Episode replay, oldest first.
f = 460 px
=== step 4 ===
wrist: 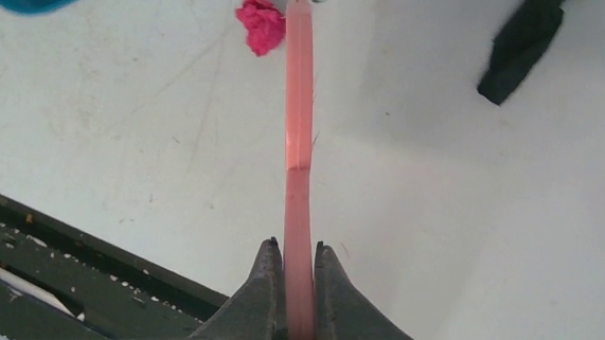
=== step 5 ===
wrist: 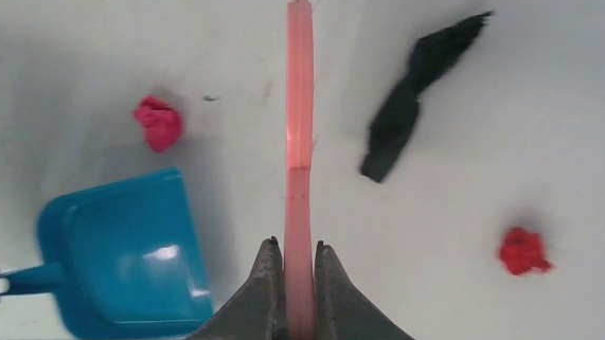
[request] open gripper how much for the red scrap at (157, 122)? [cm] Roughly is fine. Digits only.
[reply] 3
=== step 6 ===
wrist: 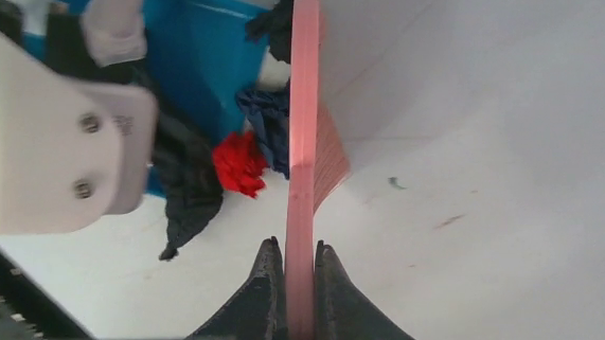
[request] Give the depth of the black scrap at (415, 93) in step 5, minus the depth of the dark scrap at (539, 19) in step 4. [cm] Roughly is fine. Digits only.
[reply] 5
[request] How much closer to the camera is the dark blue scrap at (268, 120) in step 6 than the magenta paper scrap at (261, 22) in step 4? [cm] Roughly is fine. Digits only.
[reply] 6
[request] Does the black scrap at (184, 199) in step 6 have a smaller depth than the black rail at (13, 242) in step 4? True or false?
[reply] true
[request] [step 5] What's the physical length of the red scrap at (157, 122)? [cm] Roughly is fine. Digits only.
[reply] 4
